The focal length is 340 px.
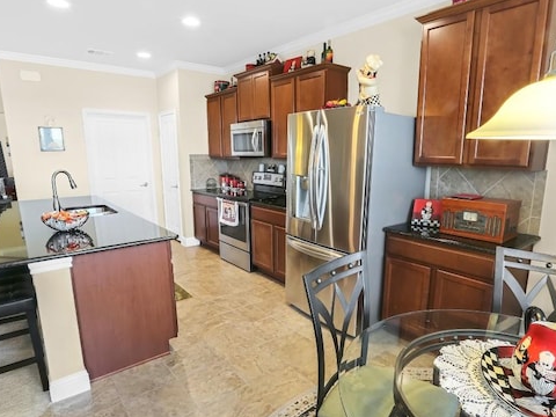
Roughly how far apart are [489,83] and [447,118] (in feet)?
1.08

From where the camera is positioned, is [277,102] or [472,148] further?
[277,102]

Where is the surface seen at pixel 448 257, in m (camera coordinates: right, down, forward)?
(1.17, 0.34, 2.26)

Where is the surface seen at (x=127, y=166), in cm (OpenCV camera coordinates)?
(-243, -68, 582)

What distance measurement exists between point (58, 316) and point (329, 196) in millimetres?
1973

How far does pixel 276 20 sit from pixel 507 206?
2717 millimetres

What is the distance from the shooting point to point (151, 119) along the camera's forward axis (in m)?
5.89

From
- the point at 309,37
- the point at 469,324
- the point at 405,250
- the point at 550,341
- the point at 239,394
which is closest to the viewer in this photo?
the point at 550,341

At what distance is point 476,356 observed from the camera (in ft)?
4.15

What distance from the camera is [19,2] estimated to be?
326 centimetres

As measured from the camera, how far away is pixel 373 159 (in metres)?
2.46

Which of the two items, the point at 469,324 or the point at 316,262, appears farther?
the point at 316,262

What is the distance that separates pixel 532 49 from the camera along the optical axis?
6.58 ft

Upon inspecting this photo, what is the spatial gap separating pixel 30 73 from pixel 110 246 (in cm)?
412

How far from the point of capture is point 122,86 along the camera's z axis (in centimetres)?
561

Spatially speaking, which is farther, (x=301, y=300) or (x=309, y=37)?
(x=309, y=37)

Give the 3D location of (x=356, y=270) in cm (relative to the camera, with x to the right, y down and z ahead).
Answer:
(40, 31, 169)

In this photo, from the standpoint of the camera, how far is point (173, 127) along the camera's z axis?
5567 millimetres

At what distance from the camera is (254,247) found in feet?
13.8

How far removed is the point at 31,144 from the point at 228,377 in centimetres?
455

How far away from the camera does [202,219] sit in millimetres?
5359

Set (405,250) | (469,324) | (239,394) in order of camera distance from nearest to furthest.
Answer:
(469,324), (239,394), (405,250)

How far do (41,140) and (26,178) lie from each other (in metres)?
0.57
